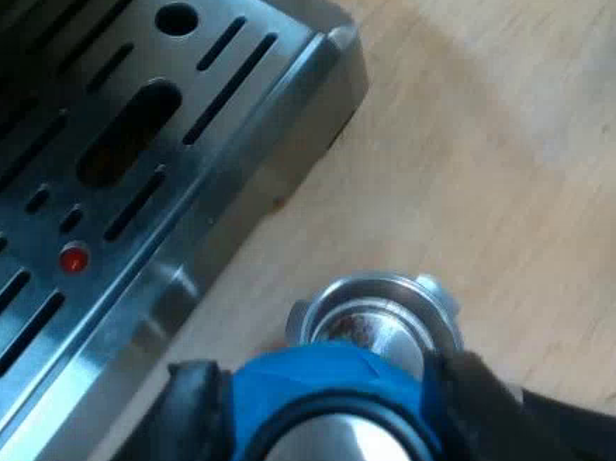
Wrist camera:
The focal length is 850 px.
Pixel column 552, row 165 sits 40.8 cm from the camera.
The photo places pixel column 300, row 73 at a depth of 35.5 cm.
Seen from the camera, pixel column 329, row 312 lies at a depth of 30.8 cm.
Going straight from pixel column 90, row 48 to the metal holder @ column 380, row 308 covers 16.2 cm.
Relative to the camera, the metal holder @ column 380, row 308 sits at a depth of 31.5 cm.
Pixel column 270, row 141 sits 34.4 cm from the camera.
